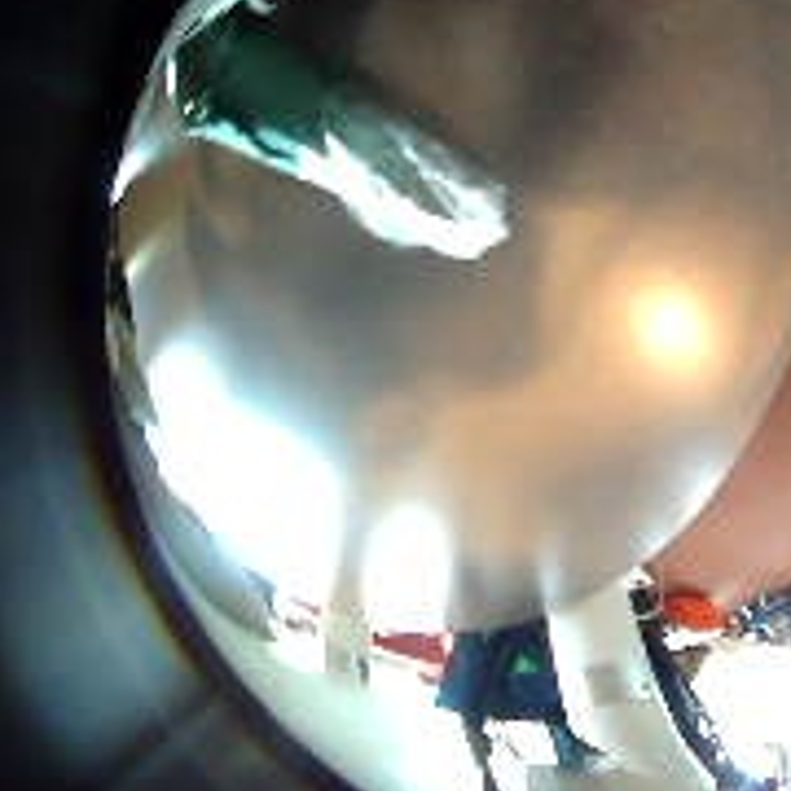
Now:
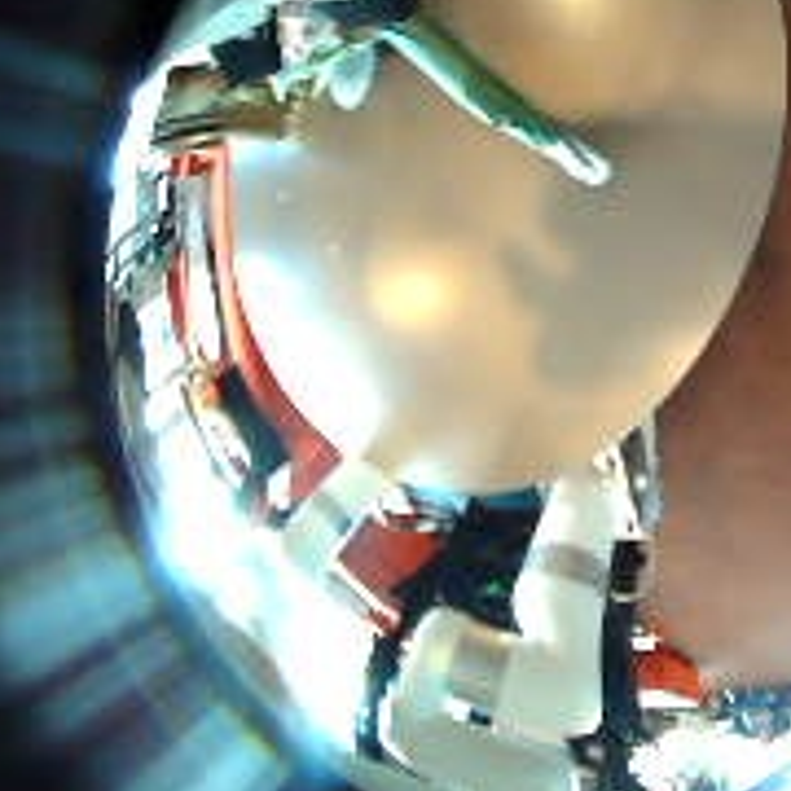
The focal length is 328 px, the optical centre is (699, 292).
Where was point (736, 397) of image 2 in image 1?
hidden
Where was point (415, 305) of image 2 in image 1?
[266, 521]
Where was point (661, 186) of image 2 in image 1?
[580, 242]
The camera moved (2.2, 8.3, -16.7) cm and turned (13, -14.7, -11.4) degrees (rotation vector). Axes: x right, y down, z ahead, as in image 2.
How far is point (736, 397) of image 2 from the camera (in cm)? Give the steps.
In image 1: hidden, so can't triangulate
Depth by eye ≈ 118.5 cm
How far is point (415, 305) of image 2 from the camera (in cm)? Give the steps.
In image 1: (266, 521)
Lens distortion: too large to triangulate
Depth by eye ≈ 25.4 cm
